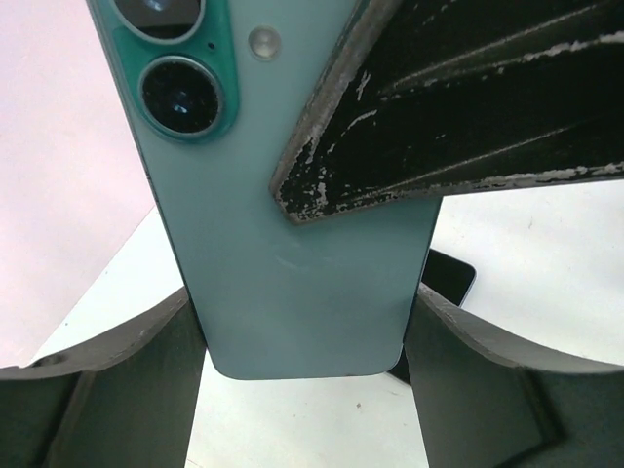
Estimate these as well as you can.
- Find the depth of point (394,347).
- 0.138 m
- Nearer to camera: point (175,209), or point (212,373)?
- point (175,209)
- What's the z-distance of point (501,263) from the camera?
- 0.402 m
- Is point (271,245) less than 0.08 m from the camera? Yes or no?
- no
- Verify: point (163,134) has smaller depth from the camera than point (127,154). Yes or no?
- yes
